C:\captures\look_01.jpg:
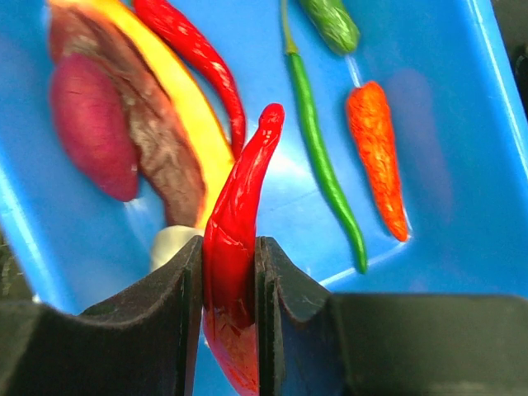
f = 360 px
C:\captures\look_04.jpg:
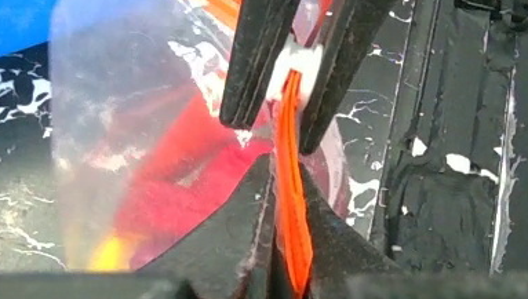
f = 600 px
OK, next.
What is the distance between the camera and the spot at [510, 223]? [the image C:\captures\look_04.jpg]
It's 385 mm away.
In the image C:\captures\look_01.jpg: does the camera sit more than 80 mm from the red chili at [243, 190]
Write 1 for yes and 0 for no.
1
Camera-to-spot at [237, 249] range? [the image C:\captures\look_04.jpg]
It's roughly 90 mm from the lens.
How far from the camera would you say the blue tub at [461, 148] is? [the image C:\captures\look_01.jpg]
About 259 mm.
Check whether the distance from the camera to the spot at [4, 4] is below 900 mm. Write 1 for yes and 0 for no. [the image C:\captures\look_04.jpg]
1
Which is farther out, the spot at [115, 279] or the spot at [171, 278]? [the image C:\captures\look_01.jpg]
It's the spot at [115, 279].
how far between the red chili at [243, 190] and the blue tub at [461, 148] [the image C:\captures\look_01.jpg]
Around 203 mm, point to point.
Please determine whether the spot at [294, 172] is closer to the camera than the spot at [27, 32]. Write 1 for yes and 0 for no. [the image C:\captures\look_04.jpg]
1
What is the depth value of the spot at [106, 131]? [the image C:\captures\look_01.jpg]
Roughly 242 mm from the viewpoint.
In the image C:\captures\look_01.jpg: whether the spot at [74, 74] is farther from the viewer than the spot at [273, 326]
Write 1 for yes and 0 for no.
1
